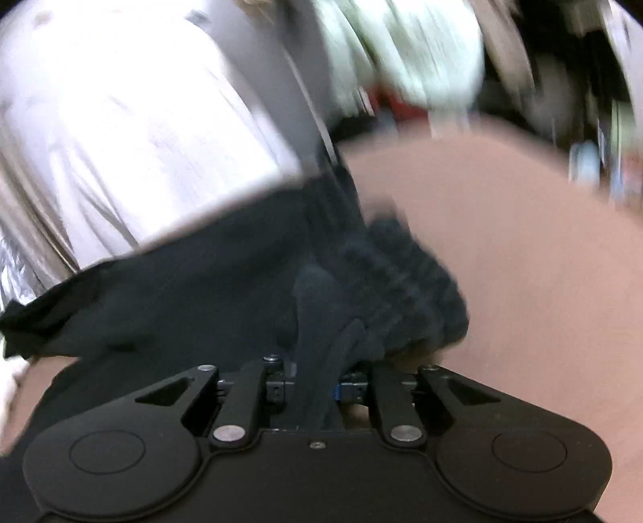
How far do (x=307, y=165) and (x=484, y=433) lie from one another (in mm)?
976

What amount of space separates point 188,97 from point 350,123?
17.75 inches

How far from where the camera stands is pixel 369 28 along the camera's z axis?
0.577m

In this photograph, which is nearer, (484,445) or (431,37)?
(484,445)

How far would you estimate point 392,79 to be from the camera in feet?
2.272

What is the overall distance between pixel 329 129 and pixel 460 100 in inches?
15.78

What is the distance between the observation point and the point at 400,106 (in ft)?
2.461

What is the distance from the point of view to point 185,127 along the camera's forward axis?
2.107 ft

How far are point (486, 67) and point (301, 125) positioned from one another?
0.613 meters

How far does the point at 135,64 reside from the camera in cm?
54.3

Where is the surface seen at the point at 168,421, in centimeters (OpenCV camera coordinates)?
(-3.3, 3.2, 5.8)

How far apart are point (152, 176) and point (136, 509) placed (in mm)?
828

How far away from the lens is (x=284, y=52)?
60.7 centimetres

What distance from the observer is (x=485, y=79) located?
2.244 ft

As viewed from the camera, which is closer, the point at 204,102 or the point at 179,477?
the point at 179,477

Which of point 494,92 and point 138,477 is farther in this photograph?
point 494,92

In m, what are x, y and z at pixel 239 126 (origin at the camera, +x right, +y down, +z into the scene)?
(-0.185, -0.381, 0.665)

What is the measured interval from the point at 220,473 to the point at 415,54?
35.94 inches

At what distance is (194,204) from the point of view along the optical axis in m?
0.740

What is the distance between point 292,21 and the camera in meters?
0.519

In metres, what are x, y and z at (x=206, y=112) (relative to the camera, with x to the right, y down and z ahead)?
(-0.266, -0.418, 0.632)
